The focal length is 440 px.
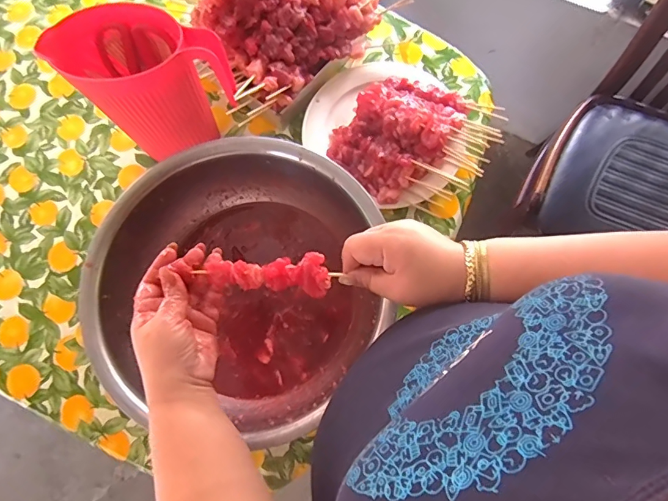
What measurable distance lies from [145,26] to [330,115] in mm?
286

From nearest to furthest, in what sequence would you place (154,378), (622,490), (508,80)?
1. (622,490)
2. (154,378)
3. (508,80)

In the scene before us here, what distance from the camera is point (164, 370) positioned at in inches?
15.57

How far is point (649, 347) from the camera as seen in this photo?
20.1 cm

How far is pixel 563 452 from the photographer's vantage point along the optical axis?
18.7 cm

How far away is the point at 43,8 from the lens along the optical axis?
31.44 inches

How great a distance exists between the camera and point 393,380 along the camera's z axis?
0.377 m

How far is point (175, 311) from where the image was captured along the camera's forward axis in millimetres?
424

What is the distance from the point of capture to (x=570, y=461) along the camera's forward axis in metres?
0.182

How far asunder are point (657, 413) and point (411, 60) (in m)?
0.687

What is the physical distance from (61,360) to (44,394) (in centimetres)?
4.9

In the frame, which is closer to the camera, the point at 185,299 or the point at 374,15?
the point at 185,299

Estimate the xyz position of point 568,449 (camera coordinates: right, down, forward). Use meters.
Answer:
(0.099, 0.084, 0.186)

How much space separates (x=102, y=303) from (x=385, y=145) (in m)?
0.425

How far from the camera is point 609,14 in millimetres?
977

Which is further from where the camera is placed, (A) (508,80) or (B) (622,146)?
(A) (508,80)

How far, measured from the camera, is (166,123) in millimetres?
599

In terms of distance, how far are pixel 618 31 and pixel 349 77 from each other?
2.308ft

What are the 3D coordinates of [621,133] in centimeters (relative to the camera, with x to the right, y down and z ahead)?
(64.5, -26.3, 99.6)

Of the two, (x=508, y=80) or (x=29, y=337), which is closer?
(x=29, y=337)

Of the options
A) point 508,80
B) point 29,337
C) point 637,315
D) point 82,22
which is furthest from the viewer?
point 508,80

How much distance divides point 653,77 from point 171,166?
3.720 feet

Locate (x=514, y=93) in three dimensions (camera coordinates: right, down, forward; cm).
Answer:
(54.0, -47.0, 132.4)
